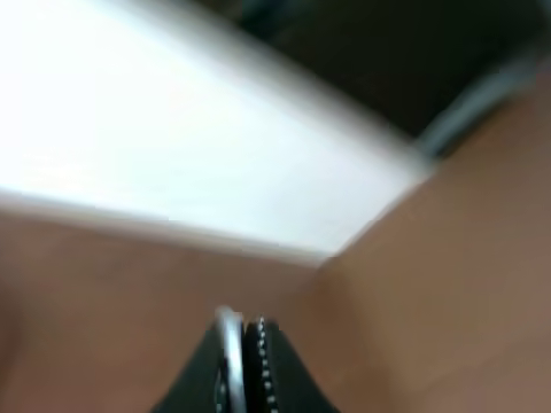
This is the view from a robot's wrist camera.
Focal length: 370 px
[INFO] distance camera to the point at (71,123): 515 mm
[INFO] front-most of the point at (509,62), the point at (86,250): The point at (86,250)
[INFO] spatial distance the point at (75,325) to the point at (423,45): 849 mm
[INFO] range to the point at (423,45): 821 mm
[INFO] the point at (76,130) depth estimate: 524 mm
